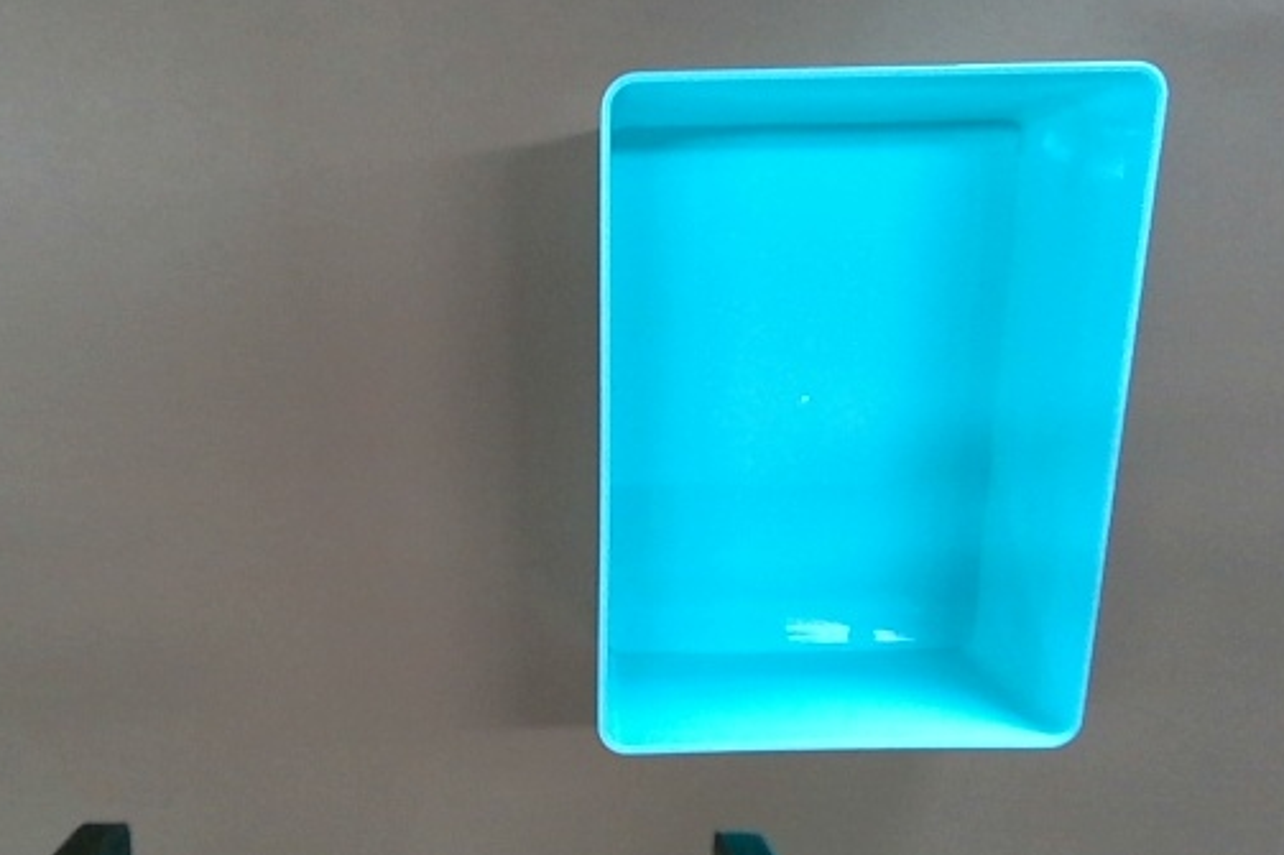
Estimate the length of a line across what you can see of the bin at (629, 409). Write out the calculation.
Real span ≈ 25.5 cm
Edge pixels: (602, 406), (1125, 409)
Span in the image = √((1125 − 602)² + (409 − 406)²) = 523 px
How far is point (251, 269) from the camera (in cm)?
54.5
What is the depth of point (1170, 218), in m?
0.529
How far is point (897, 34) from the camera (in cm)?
51.0
